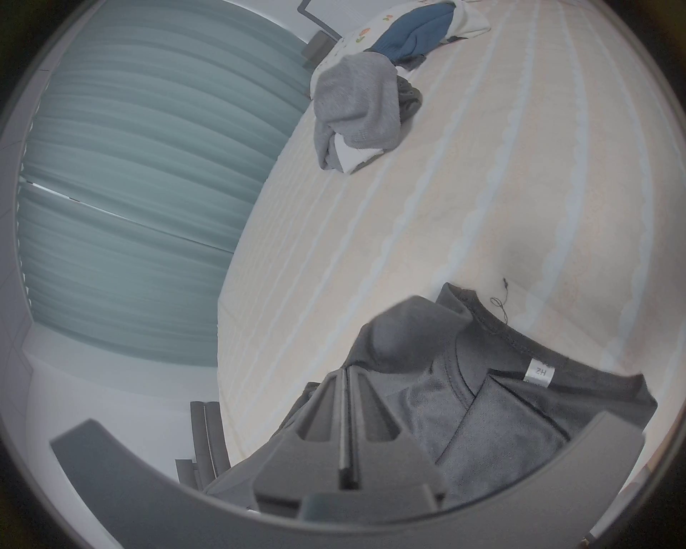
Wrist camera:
Camera-wise, point <392, 224> or point <224, 213>, which is closer?
A. point <392, 224>
B. point <224, 213>
A
Depth of point <423, 133> from the viewer?
A. 43.0 centimeters
B. 20.9 centimeters
B
Q: distance between point <227, 123> and point <466, 170>?
A. 73.0 centimeters
B. 146.0 centimeters
B
